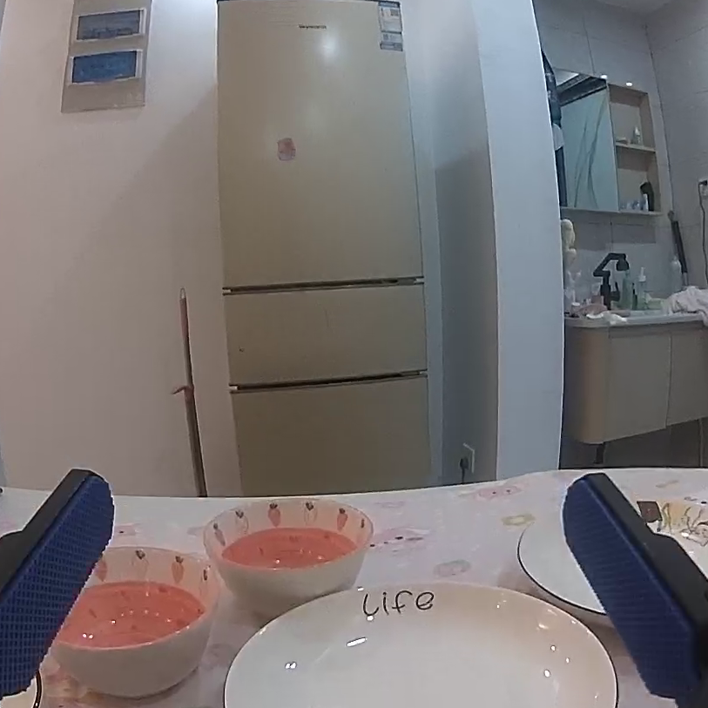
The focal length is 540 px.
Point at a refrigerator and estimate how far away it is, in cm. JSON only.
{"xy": [315, 140], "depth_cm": 133.2}
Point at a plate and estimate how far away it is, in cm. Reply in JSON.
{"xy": [426, 703], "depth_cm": 22.8}
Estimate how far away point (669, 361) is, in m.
1.633
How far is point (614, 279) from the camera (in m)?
1.985
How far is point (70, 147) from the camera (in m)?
1.676
